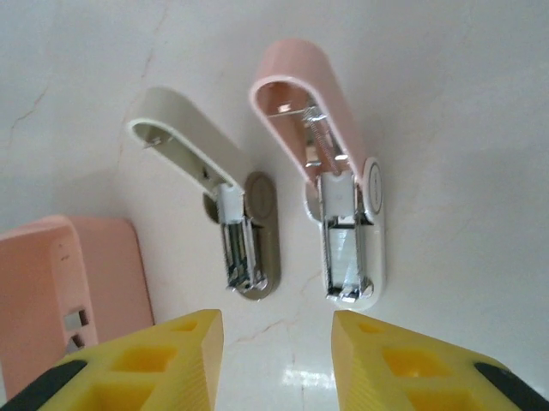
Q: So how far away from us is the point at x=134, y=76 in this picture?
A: 22.2 centimeters
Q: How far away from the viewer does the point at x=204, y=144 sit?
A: 13.0 centimeters
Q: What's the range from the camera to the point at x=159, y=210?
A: 21.7 centimeters
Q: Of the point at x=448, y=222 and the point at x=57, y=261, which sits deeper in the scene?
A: The point at x=57, y=261
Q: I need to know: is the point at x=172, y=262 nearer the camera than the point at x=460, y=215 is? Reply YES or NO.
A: NO
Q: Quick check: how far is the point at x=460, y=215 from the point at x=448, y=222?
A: 0.5 centimeters
